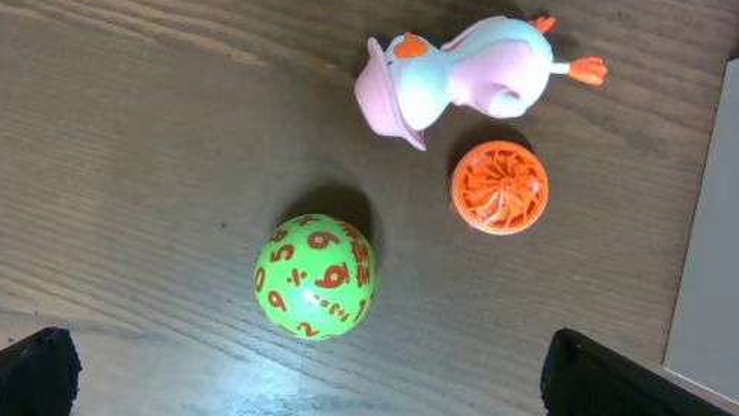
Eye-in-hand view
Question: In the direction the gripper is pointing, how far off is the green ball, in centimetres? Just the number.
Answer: 12.2

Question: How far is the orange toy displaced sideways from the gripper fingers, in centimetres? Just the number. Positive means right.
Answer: +11.0

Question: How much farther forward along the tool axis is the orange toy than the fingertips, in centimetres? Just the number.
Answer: 17.2

